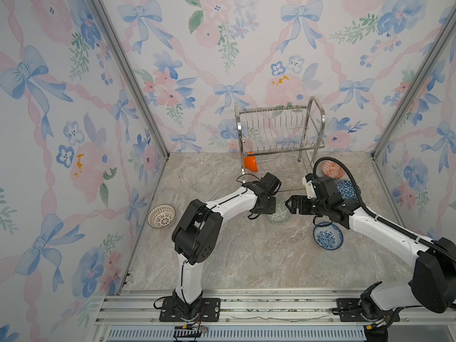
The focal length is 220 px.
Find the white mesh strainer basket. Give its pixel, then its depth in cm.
(161, 216), 96.7 cm
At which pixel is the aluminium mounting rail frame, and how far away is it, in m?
(243, 319), 0.743 m
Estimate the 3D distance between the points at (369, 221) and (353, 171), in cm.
65.4
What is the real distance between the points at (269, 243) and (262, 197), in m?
0.301
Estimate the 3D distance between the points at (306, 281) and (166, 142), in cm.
96.8
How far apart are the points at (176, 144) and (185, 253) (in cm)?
82.6
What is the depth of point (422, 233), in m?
0.915
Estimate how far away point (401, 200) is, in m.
1.051
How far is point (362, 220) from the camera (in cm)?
56.0
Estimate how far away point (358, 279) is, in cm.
82.2
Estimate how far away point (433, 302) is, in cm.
43.6
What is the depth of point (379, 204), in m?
1.025
